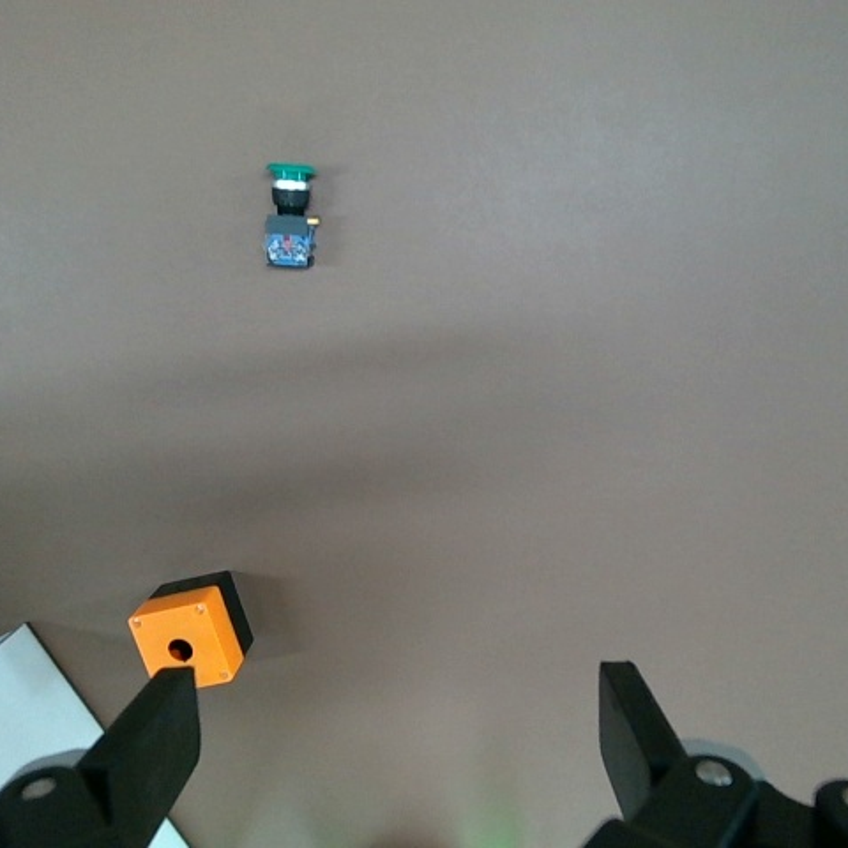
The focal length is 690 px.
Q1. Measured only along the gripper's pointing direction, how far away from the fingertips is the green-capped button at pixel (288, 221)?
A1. Roughly 40cm ahead of the tips.

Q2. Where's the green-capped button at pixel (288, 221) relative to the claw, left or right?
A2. The green-capped button at pixel (288, 221)? left.

